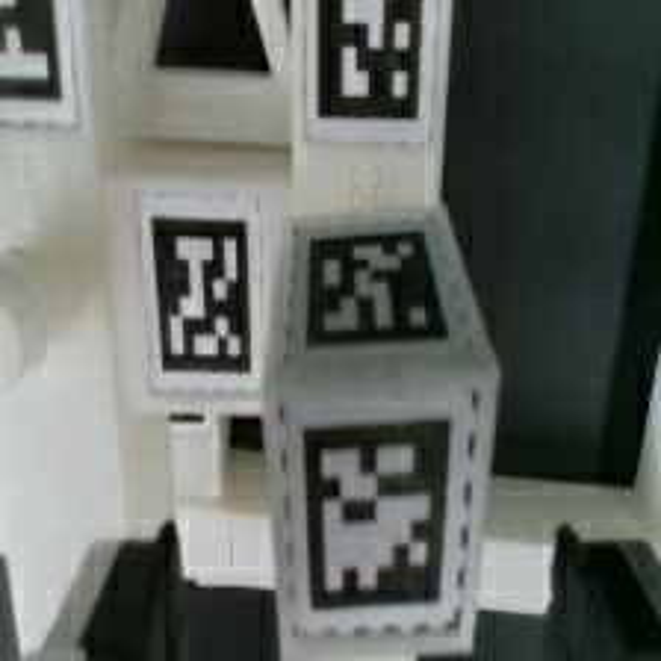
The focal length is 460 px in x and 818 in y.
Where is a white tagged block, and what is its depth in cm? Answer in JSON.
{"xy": [382, 388], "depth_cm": 6.3}
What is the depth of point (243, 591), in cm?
23.1
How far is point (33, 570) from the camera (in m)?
0.115
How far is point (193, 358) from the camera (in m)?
0.105
